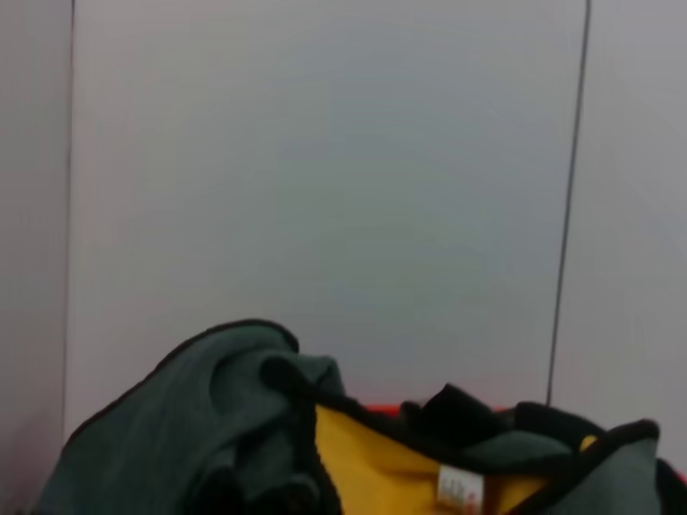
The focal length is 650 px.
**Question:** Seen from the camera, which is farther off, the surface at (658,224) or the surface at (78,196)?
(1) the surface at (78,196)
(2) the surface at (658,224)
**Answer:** 2

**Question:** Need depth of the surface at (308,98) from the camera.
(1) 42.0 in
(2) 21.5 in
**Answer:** 2

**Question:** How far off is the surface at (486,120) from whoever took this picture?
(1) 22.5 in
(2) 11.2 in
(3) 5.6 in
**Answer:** 1

